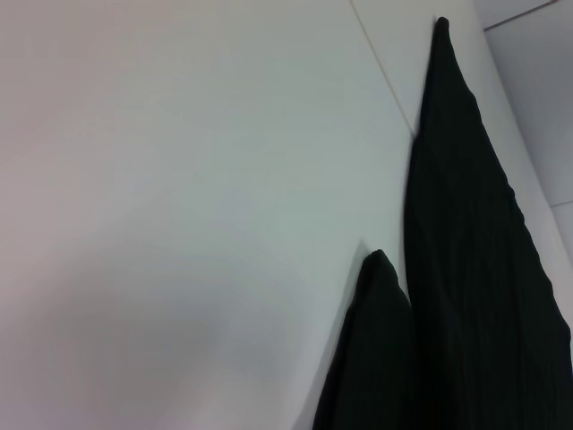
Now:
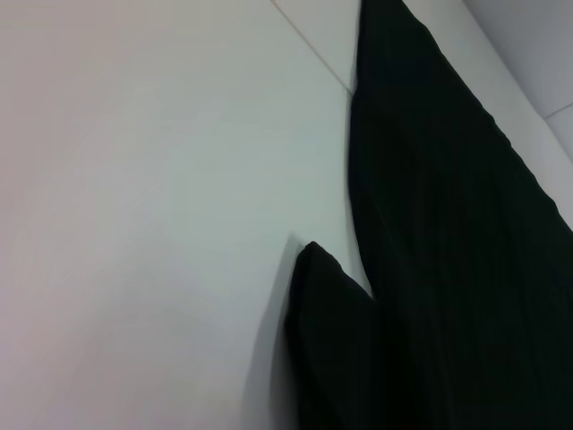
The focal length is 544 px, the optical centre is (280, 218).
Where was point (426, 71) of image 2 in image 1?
[470, 135]
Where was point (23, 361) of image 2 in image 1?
[192, 272]
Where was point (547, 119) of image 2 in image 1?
[553, 208]
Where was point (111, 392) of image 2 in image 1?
[240, 319]
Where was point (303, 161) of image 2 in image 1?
[375, 181]
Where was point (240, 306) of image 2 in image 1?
[324, 285]
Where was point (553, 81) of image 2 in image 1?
[566, 175]
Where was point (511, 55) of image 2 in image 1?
[533, 143]
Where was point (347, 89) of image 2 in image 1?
[411, 131]
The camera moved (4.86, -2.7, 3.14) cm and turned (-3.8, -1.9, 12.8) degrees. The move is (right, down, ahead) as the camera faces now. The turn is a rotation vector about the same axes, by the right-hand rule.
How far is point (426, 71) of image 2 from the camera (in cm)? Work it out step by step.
Match in image 1: (470, 135)
Lens distortion: small
With the camera's turn undone = (470, 135) rotated by (3.8, 1.9, -12.8) degrees = (465, 53)
Shift in x = 465 - 426 = 39 px
Pixels from centre = 465 - 280 = 185 px
Depth = (focal length × move right - pixels from centre × move ahead) / shift = (544 × 4.86 - 185 × 3.14) / 39 = (2643.84 - 580.9) / 39 = 2062.94 / 39 = 52.9 cm
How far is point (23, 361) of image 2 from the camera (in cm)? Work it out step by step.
Match in image 1: (192, 272)
Lens distortion: small
With the camera's turn undone = (192, 272) rotated by (3.8, 1.9, -12.8) degrees = (221, 252)
Shift in x = 221 - 23 = 198 px
Pixels from centre = 221 - 280 = -59 px
Depth = (focal length × move right - pixels from centre × move ahead) / shift = (544 × 4.86 - (-59) × 3.14) / 198 = (2643.84 - (-185.26)) / 198 = 2829.1 / 198 = 14.3 cm
